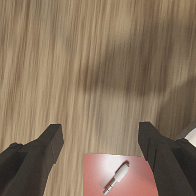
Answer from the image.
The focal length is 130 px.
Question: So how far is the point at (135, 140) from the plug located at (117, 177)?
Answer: around 0.058 meters

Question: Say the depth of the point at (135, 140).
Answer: around 0.188 meters

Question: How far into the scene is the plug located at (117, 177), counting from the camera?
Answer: around 0.182 meters

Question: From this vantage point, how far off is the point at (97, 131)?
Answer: around 0.199 meters

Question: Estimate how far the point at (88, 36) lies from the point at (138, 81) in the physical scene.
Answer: around 0.105 meters

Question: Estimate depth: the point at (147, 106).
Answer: around 0.184 meters

